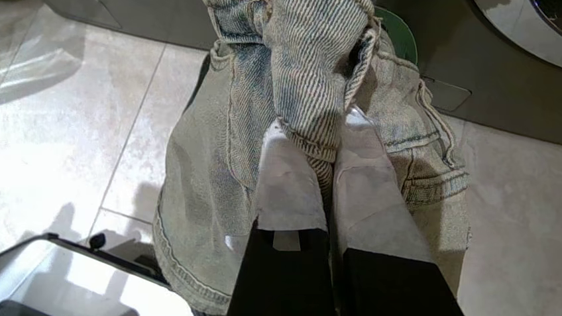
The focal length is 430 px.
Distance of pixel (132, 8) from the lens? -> approx. 76.5 cm
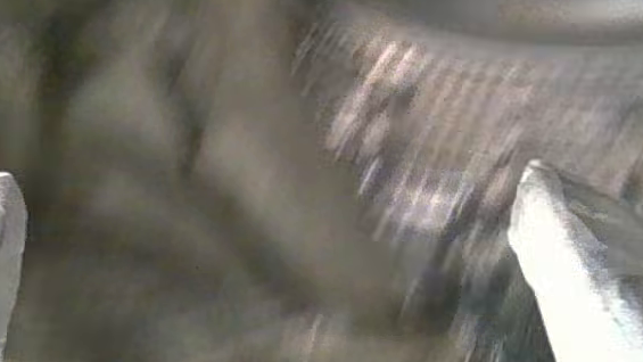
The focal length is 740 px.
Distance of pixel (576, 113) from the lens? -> approx. 46.1 cm
